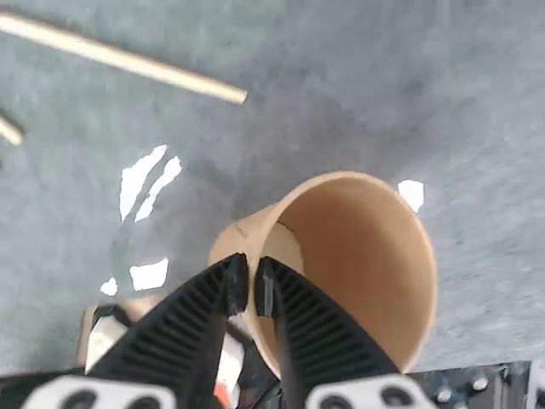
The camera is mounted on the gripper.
does the surface at <226, 114> sit further than 30 cm away from the lens
(Y/N)
N
In this image, which is closer: the surface at <426, 108> or the surface at <218, 239>?
The surface at <426, 108>
The surface at <150, 140> or the surface at <124, 273>, which one's closer?
The surface at <150, 140>
The surface at <522, 331> — depth?
About 24.5 cm
What's the distance to the surface at <2, 335> from the camera position?
About 26.0 cm
